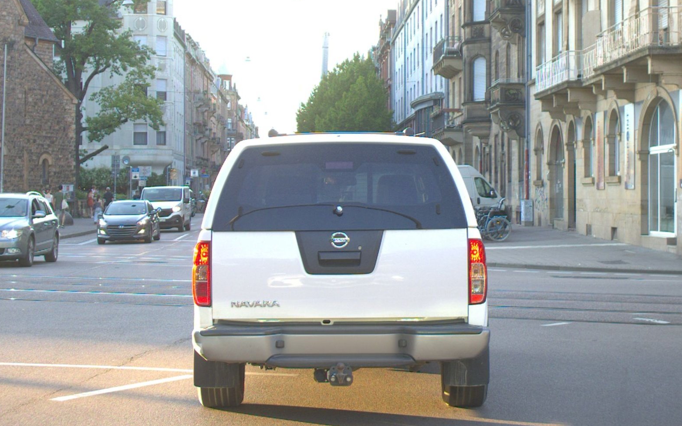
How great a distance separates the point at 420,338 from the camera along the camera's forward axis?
8421 mm

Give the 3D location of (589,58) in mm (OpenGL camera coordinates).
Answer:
(7168, 4422, -43003)

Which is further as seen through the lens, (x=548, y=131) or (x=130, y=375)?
(x=548, y=131)

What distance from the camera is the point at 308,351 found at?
8368 millimetres

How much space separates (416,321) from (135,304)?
11.4m

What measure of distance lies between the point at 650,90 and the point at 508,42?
2854 centimetres

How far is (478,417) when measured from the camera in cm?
928

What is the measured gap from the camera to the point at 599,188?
4509 cm

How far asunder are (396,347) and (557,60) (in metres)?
47.3

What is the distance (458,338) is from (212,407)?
1618 millimetres

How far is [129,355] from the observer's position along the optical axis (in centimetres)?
1333

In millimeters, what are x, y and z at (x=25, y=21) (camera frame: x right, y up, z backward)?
(-16835, 10132, -79366)

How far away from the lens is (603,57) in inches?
1682

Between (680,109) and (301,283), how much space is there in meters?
29.7

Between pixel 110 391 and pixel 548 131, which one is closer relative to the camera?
pixel 110 391

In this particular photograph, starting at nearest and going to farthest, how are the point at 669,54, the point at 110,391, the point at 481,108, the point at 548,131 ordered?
1. the point at 110,391
2. the point at 669,54
3. the point at 548,131
4. the point at 481,108

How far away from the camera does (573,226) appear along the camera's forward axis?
162 feet

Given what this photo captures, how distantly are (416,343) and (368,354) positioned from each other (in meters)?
0.28

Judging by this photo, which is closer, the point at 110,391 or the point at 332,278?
the point at 332,278

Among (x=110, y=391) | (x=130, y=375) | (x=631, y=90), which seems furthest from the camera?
(x=631, y=90)

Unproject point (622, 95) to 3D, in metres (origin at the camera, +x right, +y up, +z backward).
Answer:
(7.87, 3.25, -41.71)

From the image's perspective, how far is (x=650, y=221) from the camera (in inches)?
1507

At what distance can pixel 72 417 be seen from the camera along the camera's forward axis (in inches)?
388
